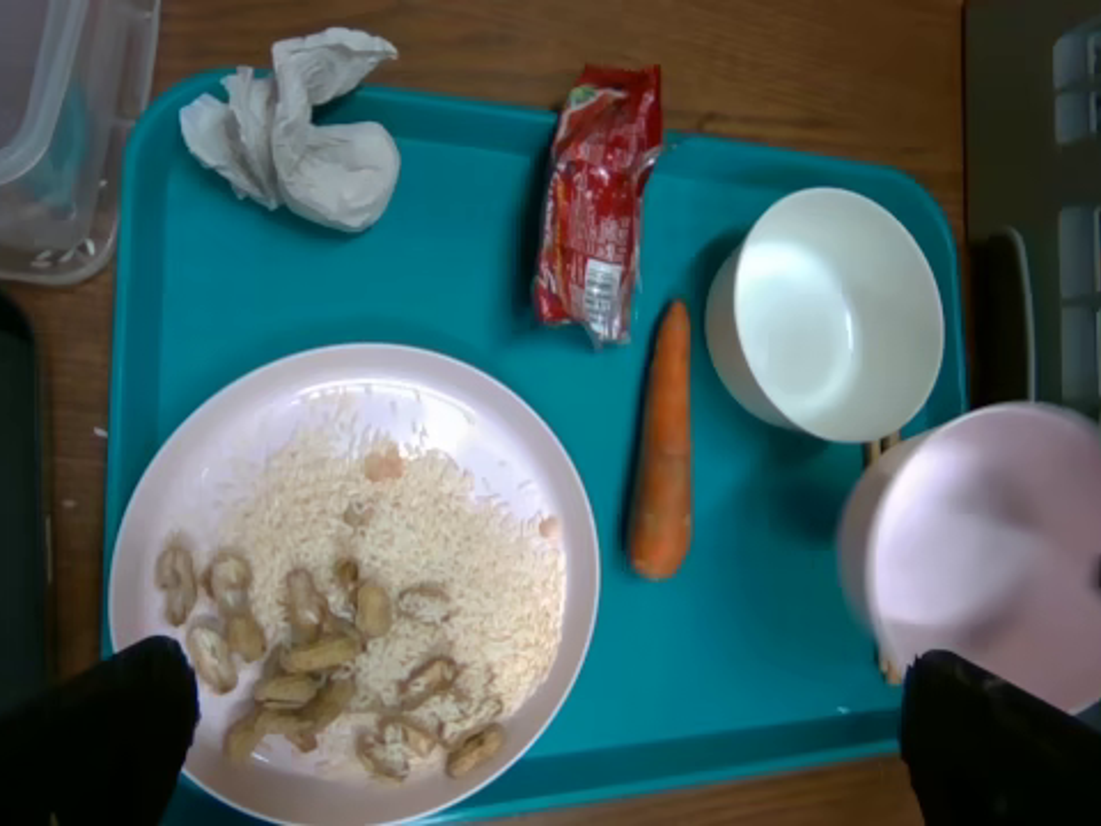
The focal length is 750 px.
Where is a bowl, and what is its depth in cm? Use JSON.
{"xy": [826, 324], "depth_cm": 38.1}
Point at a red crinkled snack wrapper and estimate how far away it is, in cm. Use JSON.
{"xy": [606, 138], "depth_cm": 34.1}
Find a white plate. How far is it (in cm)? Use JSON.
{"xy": [414, 391], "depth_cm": 30.9}
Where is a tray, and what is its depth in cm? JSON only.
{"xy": [728, 689], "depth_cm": 35.8}
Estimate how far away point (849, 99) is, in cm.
42.2
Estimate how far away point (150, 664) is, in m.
0.086
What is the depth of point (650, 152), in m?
0.344
